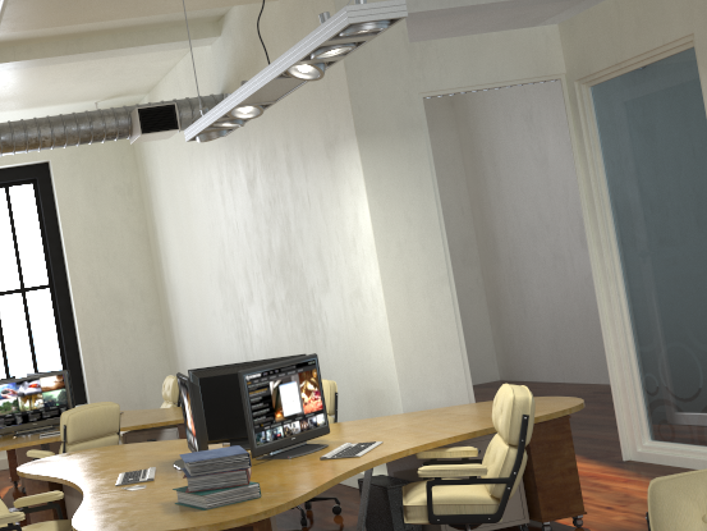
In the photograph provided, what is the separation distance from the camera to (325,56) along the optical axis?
612 centimetres

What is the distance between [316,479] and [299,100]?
15.0 feet

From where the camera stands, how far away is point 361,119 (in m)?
8.84

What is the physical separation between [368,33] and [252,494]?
234 cm

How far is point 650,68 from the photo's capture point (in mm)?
8797

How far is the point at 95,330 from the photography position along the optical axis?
1476 cm

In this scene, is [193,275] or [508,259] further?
[508,259]

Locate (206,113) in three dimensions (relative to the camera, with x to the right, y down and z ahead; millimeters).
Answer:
(-970, -1023, 7648)

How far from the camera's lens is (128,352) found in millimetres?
14920

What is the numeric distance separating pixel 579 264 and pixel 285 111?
6.01m

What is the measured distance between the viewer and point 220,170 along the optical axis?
39.1 feet

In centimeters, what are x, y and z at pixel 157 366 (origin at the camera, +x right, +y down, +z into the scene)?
(-256, 135, 1506)

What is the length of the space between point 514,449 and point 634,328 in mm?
3498

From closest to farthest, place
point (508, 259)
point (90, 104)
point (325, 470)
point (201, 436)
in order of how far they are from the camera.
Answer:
point (325, 470) → point (201, 436) → point (90, 104) → point (508, 259)

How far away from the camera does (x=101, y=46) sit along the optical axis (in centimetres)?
1081

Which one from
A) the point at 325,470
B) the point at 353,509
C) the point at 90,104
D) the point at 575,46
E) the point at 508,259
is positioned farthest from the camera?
the point at 508,259

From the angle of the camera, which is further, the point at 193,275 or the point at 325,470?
the point at 193,275

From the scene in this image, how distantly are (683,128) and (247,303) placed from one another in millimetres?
4697

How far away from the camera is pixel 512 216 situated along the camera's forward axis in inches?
634

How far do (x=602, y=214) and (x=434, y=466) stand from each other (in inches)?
152

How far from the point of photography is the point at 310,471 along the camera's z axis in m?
6.11

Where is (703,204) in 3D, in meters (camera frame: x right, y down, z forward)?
(2.28, -0.40, 8.52)

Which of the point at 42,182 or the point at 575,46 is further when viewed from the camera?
the point at 42,182
